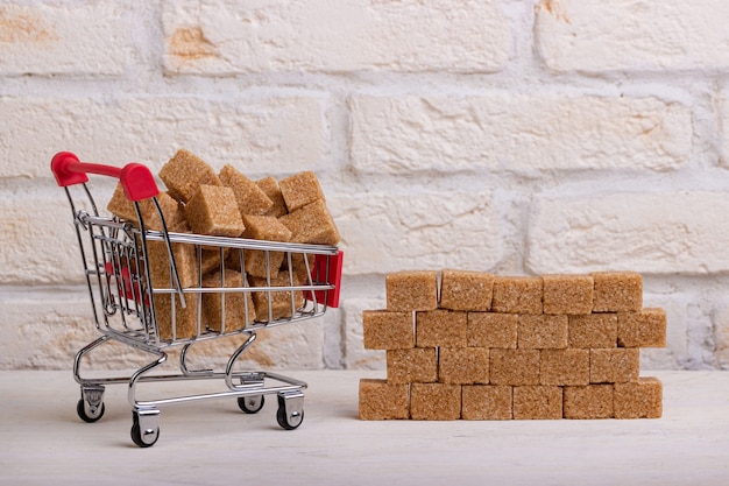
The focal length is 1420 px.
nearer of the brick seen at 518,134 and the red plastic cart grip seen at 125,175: red plastic cart grip
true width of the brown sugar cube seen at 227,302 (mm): 17
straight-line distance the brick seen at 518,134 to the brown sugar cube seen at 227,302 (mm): 186
